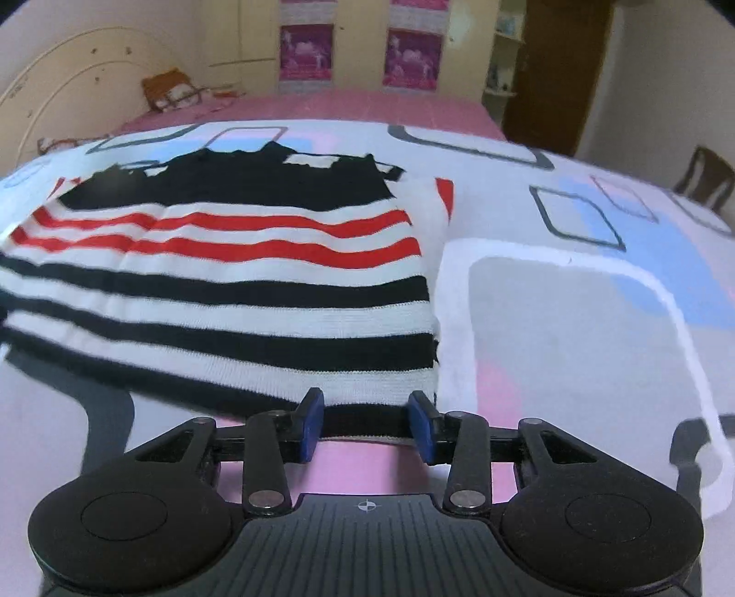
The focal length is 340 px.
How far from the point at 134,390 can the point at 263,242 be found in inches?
5.23

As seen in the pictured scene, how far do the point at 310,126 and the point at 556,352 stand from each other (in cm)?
45.2

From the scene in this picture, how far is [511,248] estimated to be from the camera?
0.848 ft

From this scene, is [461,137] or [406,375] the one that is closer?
[406,375]

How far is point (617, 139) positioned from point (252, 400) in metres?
3.093

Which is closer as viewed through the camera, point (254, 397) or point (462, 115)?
point (254, 397)

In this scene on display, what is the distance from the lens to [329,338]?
7.16 inches

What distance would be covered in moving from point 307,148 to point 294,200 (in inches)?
6.05

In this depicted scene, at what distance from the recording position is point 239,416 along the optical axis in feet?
0.489

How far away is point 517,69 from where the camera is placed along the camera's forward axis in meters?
2.016

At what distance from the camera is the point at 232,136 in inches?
16.47

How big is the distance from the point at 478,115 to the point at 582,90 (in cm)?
168.6

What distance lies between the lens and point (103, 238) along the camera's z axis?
0.220 meters

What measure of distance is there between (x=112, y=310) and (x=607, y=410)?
1.047 feet

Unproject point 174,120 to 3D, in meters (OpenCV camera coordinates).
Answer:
(-0.964, -0.980, 1.283)

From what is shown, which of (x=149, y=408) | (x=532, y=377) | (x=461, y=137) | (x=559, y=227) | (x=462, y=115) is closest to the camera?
(x=149, y=408)

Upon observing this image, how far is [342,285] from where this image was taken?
0.209m

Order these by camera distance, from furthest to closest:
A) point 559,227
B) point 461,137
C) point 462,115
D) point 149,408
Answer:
point 462,115 > point 461,137 > point 559,227 > point 149,408

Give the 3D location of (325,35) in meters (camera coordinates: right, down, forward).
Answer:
(-0.302, -1.906, 1.713)

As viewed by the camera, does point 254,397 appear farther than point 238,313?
No

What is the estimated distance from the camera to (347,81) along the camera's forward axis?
1.969 meters

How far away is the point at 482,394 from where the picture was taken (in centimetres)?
17.3

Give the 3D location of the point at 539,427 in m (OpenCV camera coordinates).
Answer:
(0.047, 0.030, 0.085)
